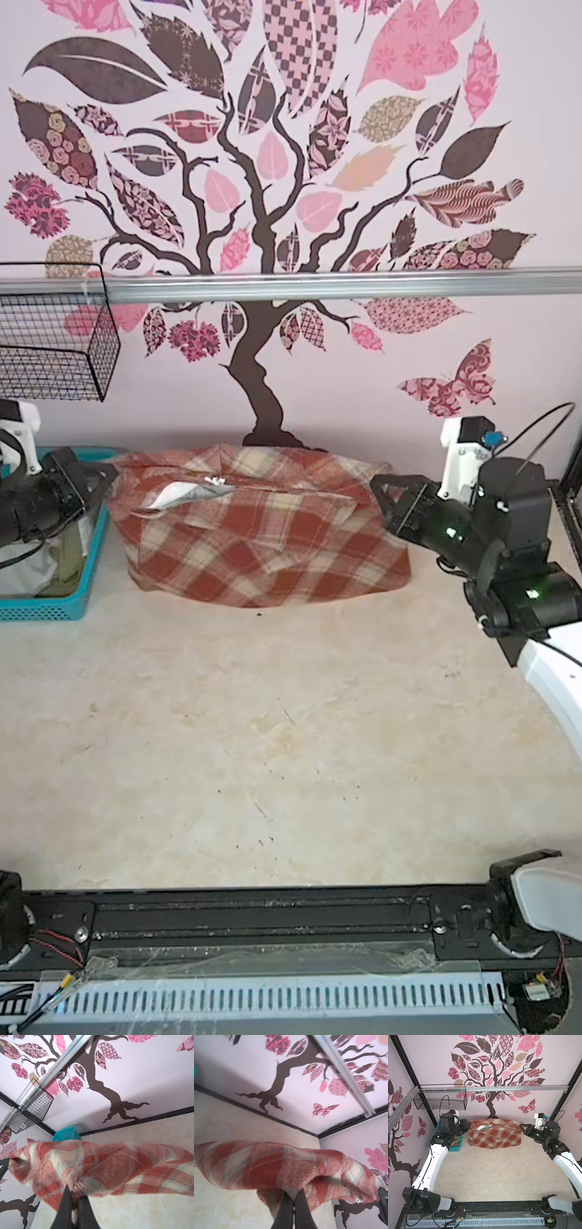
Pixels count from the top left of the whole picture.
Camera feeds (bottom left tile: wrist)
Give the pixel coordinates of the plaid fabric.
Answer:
(108,1169)

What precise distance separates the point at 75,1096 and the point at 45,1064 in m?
0.193

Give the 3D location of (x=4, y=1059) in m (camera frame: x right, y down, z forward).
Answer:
(-0.431, -0.318, 0.425)

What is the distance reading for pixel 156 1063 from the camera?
0.400 m

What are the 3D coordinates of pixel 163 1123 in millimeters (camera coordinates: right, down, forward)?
(263, -33, 505)

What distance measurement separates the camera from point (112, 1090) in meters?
0.500

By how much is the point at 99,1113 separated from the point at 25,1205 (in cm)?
75.7

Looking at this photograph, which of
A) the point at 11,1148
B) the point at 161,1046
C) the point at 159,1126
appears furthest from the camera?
the point at 11,1148

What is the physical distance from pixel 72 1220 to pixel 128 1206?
1.354ft

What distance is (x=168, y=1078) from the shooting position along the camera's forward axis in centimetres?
43.1

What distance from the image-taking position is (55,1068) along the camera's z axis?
1.358ft

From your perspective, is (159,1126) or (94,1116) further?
(94,1116)

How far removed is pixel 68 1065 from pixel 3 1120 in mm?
549

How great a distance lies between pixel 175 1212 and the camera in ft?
1.154

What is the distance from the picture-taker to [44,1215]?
602 millimetres

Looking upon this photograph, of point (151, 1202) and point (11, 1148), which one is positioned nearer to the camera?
point (151, 1202)

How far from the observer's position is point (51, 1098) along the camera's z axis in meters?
0.574

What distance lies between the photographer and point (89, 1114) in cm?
64.5
